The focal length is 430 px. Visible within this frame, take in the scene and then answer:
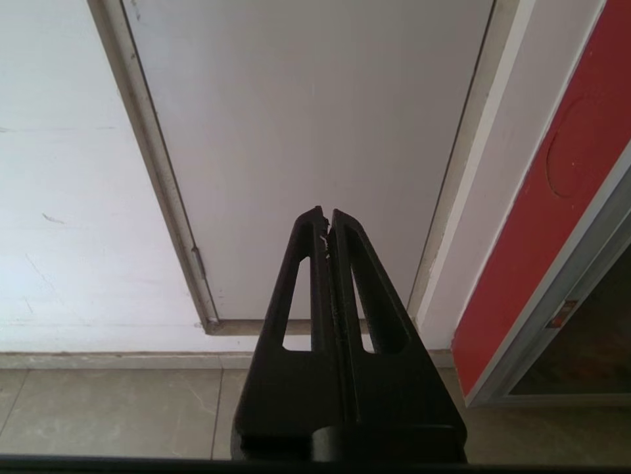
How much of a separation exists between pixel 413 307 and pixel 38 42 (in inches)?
37.00

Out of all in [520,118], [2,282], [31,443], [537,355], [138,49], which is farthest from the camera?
[31,443]

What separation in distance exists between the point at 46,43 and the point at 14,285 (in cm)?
64.7

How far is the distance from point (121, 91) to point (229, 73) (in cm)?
16.5

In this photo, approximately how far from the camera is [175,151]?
0.750 metres

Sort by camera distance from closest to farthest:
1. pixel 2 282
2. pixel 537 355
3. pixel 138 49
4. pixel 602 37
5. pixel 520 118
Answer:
pixel 602 37 → pixel 138 49 → pixel 520 118 → pixel 537 355 → pixel 2 282

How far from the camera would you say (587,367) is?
919 mm

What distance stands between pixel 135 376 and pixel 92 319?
0.258 m

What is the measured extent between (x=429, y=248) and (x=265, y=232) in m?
0.356

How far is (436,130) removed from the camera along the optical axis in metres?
0.734

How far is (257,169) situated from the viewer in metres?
0.782

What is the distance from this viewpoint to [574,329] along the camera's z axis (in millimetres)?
798

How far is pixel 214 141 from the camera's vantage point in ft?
2.416

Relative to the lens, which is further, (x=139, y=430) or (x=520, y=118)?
(x=139, y=430)

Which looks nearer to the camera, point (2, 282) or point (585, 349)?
point (585, 349)

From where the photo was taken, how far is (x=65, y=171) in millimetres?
736

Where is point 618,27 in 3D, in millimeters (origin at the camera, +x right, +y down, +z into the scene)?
(366, -253, 545)

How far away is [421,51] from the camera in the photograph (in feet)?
2.090

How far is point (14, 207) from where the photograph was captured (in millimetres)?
796

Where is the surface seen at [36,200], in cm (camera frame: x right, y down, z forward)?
(-52.9, -7.0, 78.3)

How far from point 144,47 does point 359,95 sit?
1.085 ft

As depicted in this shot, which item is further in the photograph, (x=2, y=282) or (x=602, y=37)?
(x=2, y=282)

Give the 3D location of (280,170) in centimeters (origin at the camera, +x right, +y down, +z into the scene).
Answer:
(-6.5, -12.2, 78.6)
